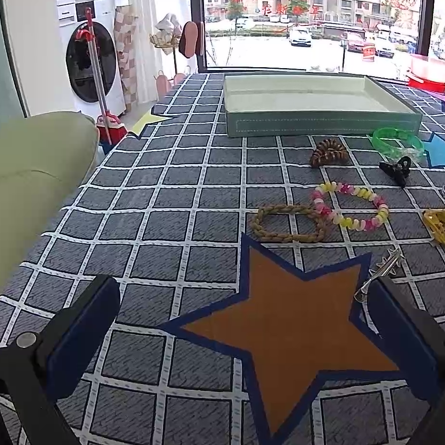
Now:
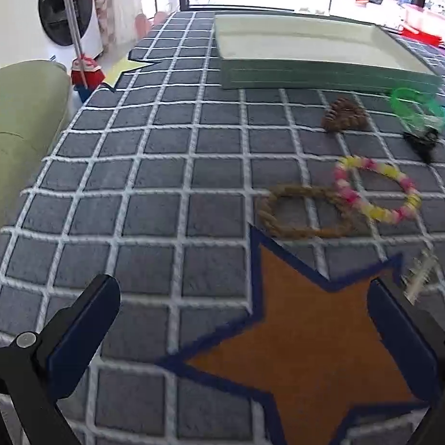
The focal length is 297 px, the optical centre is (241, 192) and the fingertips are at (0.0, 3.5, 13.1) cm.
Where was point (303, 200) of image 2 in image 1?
[287, 216]
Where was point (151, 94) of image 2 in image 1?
[170, 141]
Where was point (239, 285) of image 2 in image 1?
[231, 274]
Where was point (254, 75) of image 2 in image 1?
[254, 125]
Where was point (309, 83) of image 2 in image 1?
[302, 130]
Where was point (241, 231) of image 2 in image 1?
[236, 237]
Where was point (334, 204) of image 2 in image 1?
[312, 218]
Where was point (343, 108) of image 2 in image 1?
[328, 147]
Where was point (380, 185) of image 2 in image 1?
[355, 204]
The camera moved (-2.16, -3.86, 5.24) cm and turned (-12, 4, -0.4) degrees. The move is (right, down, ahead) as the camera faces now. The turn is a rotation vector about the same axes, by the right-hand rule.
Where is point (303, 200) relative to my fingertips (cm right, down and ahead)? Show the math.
In image 1: (287, 216)
Lens distortion: small
With the camera's turn undone = (287, 216) rotated by (12, -4, 0.4) degrees = (266, 154)
Disparity in y = 154 - 200 = -46 px
Pixels from centre = 154 - 192 = -38 px
Depth = (focal length · move down - pixels from centre · move ahead) / disparity = (297 · (-3.86) - (-38) · 5.24) / (-46) = (-1146.42 - (-199.12)) / (-46) = -947.3 / (-46) = 20.6 cm
Right of the camera = (x - centre x) · depth / focal length = (303 - 241) · 20.6 / 297 = 4.3 cm
Down from the camera = (y - centre y) · depth / focal length = (200 - 192) · 20.6 / 297 = 0.6 cm
Offset = (right, down, depth) - fingertips = (4.3, 0.6, 20.6) - (0.0, 3.5, 13.1) = (4.3, -2.9, 7.5) cm
If I closed now, would that point be between the fingertips? no
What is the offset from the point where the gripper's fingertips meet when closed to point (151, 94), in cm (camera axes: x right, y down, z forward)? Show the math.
In image 1: (170, 141)
Lens distortion: too large to triangulate
Depth by eye ≈ 29.5 cm
Right of the camera ≈ -9.7 cm
Down from the camera ≈ -10.5 cm
Offset = (right, down, depth) - fingertips = (-9.7, -10.5, 29.5) - (0.0, 3.5, 13.1) = (-9.7, -14.0, 16.4) cm
If I closed now, would that point be between the fingertips? no
